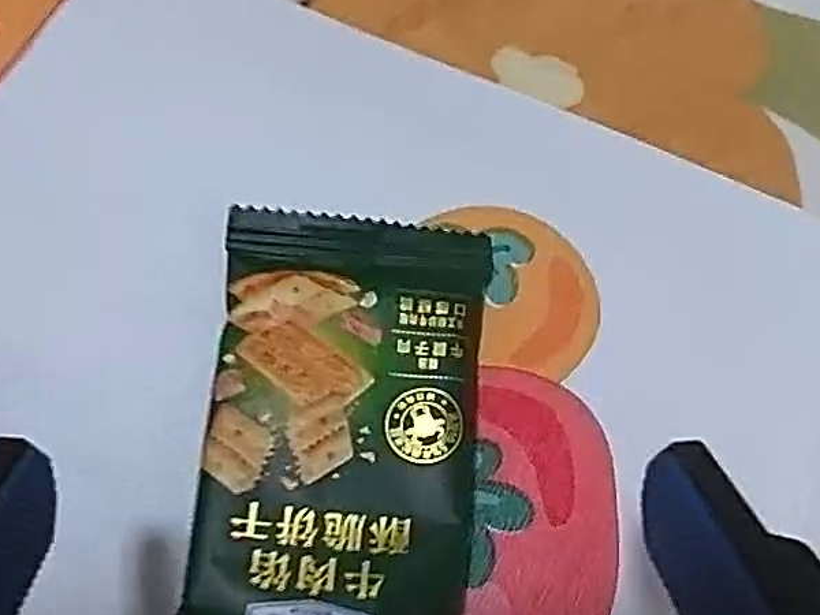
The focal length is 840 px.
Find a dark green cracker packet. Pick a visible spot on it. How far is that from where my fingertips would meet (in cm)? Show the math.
Where the fingertips would meet: at (351, 462), depth ≈ 12.9 cm
Dark green cracker packet: at (328, 459), depth ≈ 13.5 cm
Forward = object depth - fingertip depth = 13.5 - 12.9 = 0.6 cm
Right of the fingertips ≈ -0.4 cm
Down from the fingertips ≈ 0.1 cm
Distance = √(forward² + right² + down²) = √(0.6² + (-0.4)² + 0.1²) = 0.7 cm
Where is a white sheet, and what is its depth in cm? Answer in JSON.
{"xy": [752, 282], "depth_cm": 15.3}
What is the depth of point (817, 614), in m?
0.070
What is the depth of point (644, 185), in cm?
16.6
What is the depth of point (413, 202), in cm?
16.7
